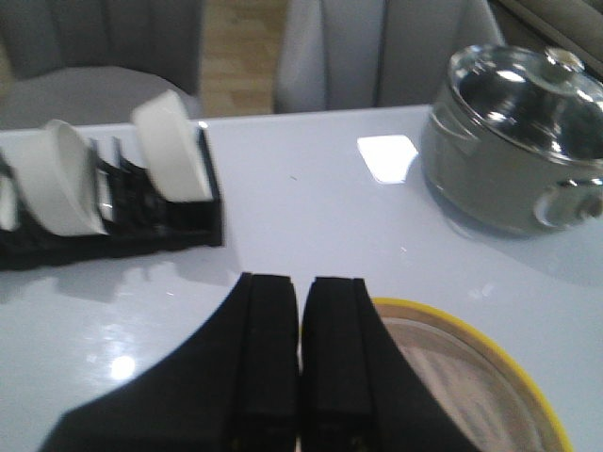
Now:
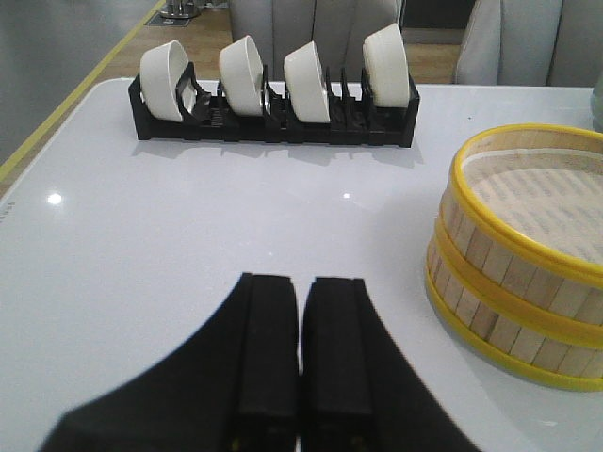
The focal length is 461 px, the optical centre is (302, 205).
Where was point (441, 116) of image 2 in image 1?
[262, 178]
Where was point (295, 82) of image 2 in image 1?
[38, 199]
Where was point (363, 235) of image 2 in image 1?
hidden
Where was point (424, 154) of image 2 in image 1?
[242, 254]
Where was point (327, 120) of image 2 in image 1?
[102, 231]
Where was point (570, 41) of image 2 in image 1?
[402, 41]
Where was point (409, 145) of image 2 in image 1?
[221, 244]
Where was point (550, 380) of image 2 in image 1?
out of view
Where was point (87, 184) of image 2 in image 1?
out of view
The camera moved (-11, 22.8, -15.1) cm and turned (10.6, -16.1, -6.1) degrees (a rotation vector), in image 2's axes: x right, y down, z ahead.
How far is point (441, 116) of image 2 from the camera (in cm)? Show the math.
Match in image 1: (262, 178)
Lens distortion: small
With the camera's turn undone = (262, 178) rotated by (-10.6, 16.1, 6.1) degrees = (392, 267)
Parallax in y = 267 - 116 = 151 px
Pixels from centre = 267 - 205 = 62 px
Depth = (focal length · move down - pixels from centre · move ahead) / parallax = (461 · 22.8 - 62 · (-15.1)) / 151 = (10510.8 - (-936.2)) / 151 = 11447 / 151 = 75.8 cm
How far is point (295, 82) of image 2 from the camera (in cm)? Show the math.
Match in image 1: (38, 199)
Lens distortion: small
With the camera's turn undone = (38, 199) rotated by (-10.6, 16.1, 6.1) degrees = (186, 262)
Parallax in y = 262 - 82 = 180 px
Pixels from centre = 262 - 205 = 57 px
Depth = (focal length · move down - pixels from centre · move ahead) / parallax = (461 · 22.8 - 57 · (-15.1)) / 180 = (10510.8 - (-860.7)) / 180 = 11371.5 / 180 = 63.2 cm
